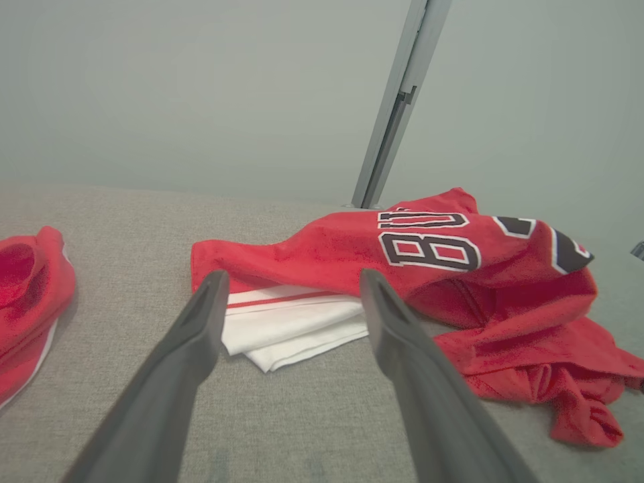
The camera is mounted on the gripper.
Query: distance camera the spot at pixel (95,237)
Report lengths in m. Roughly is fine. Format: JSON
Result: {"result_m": 0.26}
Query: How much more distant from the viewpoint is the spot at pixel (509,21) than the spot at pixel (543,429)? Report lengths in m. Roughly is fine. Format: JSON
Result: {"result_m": 0.41}
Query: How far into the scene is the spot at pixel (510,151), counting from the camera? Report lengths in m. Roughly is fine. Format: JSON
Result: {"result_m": 0.77}
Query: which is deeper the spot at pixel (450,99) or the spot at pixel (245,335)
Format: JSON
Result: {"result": "spot at pixel (450,99)"}
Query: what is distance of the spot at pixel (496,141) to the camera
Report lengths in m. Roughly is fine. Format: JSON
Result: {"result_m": 0.75}
